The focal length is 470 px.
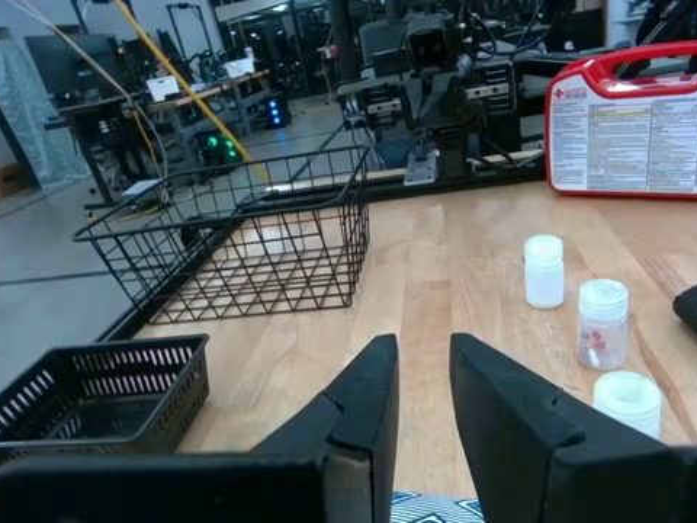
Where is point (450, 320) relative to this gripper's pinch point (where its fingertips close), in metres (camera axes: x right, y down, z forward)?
(0.075, 0.033, 0.311)

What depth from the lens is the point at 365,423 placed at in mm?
64

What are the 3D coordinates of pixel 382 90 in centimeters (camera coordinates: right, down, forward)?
(4.2, -20.6, 56.8)

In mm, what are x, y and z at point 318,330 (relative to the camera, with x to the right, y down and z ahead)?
(-28, 66, 452)

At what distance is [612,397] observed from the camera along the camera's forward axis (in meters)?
0.23

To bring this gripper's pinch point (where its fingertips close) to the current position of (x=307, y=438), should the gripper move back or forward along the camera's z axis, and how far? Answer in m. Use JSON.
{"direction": "back", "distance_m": 0.048}

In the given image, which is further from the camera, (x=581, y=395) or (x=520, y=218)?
(x=520, y=218)

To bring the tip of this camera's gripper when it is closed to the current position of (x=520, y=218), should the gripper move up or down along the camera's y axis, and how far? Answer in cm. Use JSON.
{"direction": "up", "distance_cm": 7.6}

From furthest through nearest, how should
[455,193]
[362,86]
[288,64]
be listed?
1. [288,64]
2. [455,193]
3. [362,86]

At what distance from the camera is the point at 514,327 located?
0.39 meters

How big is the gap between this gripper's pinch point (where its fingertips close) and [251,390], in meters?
0.31

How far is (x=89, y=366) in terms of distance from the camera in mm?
412

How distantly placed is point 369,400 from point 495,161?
0.74 meters

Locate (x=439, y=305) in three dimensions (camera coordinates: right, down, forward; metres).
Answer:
(0.088, 0.043, 0.447)

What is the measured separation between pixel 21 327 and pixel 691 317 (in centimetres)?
304.7

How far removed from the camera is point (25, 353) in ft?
7.64

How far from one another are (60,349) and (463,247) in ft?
1.35

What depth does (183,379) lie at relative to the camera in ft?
1.14

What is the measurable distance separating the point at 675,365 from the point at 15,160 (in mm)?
6143

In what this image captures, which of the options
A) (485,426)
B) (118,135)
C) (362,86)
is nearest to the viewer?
(485,426)

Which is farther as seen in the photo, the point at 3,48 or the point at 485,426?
the point at 3,48

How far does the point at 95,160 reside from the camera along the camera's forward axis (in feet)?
13.69

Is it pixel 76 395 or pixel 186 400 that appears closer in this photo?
pixel 186 400

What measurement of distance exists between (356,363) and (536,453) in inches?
1.44

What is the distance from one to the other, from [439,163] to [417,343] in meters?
0.42

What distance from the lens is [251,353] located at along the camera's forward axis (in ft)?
1.45

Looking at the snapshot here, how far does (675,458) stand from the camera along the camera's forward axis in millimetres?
35
